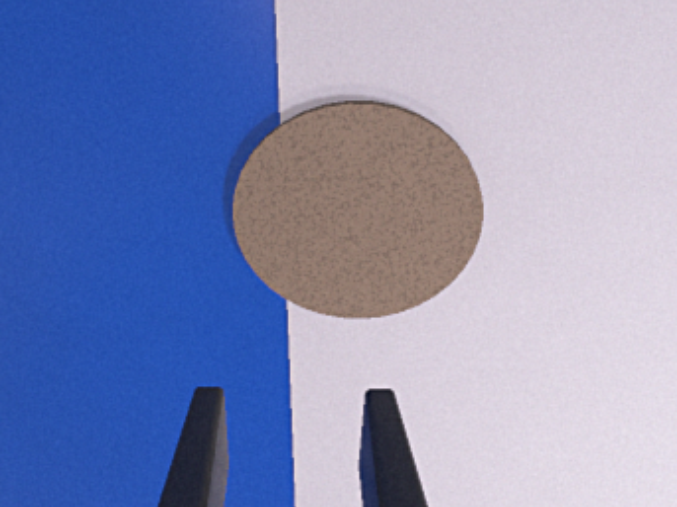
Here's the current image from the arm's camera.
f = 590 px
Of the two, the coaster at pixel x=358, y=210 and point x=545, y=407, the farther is point x=545, y=407.
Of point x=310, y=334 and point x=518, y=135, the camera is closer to point x=518, y=135.
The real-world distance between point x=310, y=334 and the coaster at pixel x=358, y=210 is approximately 7.5 centimetres.
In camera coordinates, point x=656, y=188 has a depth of 24.4 centimetres.
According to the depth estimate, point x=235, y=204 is 24.7 centimetres from the camera.
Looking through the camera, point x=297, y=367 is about 30.4 centimetres away.
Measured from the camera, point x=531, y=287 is 27.2 centimetres away.
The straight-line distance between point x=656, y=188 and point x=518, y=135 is 6.1 centimetres.
